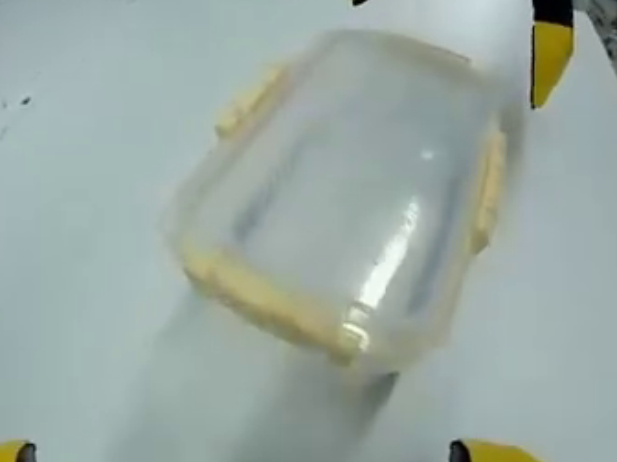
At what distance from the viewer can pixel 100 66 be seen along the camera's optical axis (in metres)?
0.32

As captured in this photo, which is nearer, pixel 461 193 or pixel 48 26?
pixel 461 193

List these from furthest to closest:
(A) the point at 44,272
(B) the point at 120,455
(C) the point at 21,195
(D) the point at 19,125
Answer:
(D) the point at 19,125, (C) the point at 21,195, (A) the point at 44,272, (B) the point at 120,455

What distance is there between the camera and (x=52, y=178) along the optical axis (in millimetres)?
242

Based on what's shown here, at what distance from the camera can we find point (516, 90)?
1.000ft

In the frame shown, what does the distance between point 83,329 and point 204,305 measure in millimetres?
71

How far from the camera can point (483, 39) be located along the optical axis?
0.36 metres

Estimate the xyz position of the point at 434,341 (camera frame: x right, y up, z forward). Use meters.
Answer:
(0.064, -0.054, 0.182)

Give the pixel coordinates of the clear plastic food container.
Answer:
(347, 195)

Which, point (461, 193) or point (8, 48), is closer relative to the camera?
point (461, 193)

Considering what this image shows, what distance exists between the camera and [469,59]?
0.33m

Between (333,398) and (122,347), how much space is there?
11.0 cm

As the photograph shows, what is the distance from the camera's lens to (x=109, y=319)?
0.18 metres

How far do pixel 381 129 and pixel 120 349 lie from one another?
216 millimetres

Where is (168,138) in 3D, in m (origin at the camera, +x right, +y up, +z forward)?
(-0.098, 0.068, 0.259)

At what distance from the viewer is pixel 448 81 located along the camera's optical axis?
302mm

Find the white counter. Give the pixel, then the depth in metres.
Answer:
(11, 226), 0.219 metres

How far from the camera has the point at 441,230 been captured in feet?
0.72

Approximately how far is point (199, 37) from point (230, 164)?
18.7 cm
